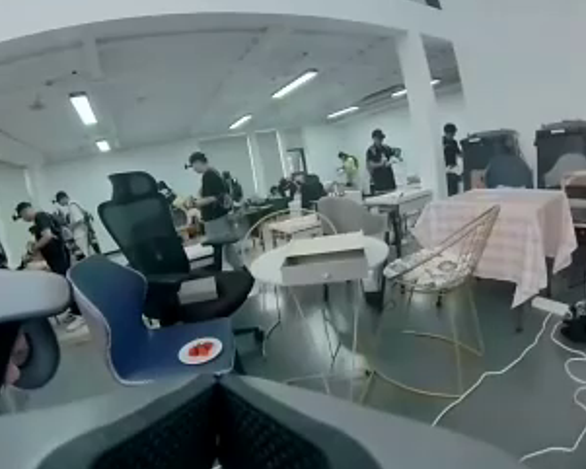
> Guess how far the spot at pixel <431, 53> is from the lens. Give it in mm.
4423 mm
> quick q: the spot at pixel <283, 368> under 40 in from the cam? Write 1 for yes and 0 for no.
0
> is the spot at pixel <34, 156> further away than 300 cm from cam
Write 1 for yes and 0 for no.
1
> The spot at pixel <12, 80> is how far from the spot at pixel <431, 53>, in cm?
593.8 cm
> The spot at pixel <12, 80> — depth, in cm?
199.8 cm
